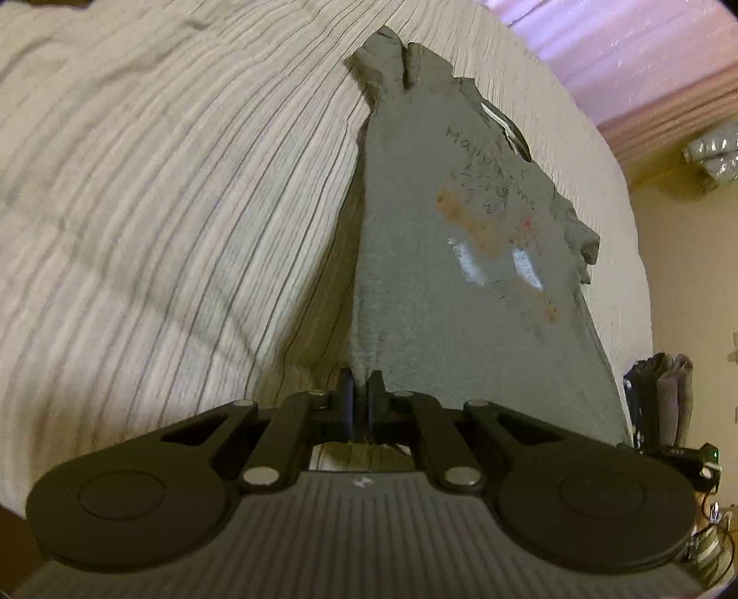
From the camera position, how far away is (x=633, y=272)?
33.78 inches

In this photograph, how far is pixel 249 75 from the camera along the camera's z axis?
0.263 m

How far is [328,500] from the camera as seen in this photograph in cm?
5.6

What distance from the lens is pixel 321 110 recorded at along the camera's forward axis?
0.299 meters

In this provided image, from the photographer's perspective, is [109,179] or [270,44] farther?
[270,44]

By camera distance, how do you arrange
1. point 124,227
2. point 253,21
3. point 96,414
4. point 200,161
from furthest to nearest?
point 253,21 → point 200,161 → point 124,227 → point 96,414

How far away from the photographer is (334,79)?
0.319m

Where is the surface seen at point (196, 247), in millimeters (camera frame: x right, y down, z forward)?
(-115, -30, 208)

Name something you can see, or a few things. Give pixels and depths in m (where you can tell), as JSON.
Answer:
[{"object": "striped bedspread", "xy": [185, 208], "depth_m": 0.208}, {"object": "grey T-shirt", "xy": [466, 295]}]

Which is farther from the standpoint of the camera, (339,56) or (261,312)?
(339,56)

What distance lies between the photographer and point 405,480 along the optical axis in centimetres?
6.1

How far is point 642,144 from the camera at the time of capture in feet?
4.419

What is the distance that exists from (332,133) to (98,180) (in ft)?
0.690

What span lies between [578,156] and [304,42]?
80.7cm

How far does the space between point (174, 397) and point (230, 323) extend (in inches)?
2.44

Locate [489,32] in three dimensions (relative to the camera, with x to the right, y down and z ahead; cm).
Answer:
(33.2, -71.5, 69.2)

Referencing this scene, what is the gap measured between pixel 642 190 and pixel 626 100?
0.743 metres

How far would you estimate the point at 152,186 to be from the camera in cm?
19.6
